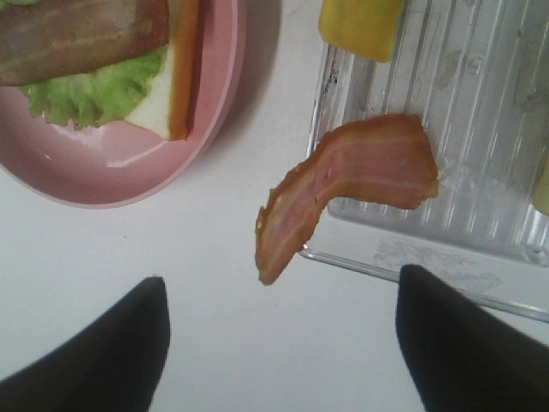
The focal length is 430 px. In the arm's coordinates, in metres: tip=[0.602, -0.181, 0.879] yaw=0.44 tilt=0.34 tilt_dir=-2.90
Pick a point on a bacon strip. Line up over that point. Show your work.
Bacon strip: pixel (378, 160)
Spot straight below the gripper: (341, 190)
Error right in the image ≈ 0.017 m
Error up in the image ≈ 0.014 m
Image right, in the arm's axes = (cos(yaw), sin(yaw)) = (cos(0.44), sin(0.44)) = (0.905, 0.426)
Image up, in the arm's axes = (-sin(yaw), cos(yaw)) = (-0.426, 0.905)
Move = error right × image right + error up × image up = 0.017 × (0.905, 0.426) + 0.014 × (-0.426, 0.905) = (0.009, 0.020) m
New position = tip + move = (0.602, -0.181) + (0.009, 0.020) = (0.611, -0.161) m
Length of the move = √(0.009² + 0.020²) = 0.022 m
Already lined up (within 0.02 m)? 0.022 ≥ 0.02, so no
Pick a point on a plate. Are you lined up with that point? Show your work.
Plate: pixel (113, 165)
Spot straight below the gripper: (341, 190)
Error right in the image ≈ -0.152 m
Error up in the image ≈ -0.004 m
Image right, in the arm's axes = (cos(yaw), sin(yaw)) = (cos(0.44), sin(0.44)) = (0.905, 0.426)
Image up, in the arm's axes = (-sin(yaw), cos(yaw)) = (-0.426, 0.905)
Move = error right × image right + error up × image up = -0.152 × (0.905, 0.426) + (-0.004) × (-0.426, 0.905) = (-0.136, -0.068) m
New position = tip + move = (0.602, -0.181) + (-0.136, -0.068) = (0.466, -0.249) m
Length of the move = √((-0.136)² + (-0.068)²) = 0.152 m
Lined up (within 0.02 m)? 0.152 ≥ 0.02, so no
